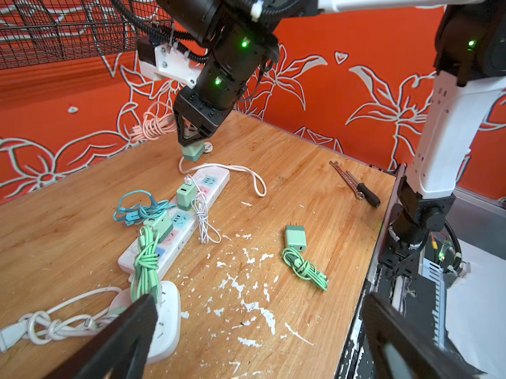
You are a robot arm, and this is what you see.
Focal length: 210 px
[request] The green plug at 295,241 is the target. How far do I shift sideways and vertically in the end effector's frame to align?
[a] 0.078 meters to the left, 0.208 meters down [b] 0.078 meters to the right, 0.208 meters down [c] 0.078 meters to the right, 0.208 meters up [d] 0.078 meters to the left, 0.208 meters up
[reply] [b] 0.078 meters to the right, 0.208 meters down
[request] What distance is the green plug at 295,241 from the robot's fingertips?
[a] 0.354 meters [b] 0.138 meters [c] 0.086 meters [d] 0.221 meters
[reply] [a] 0.354 meters
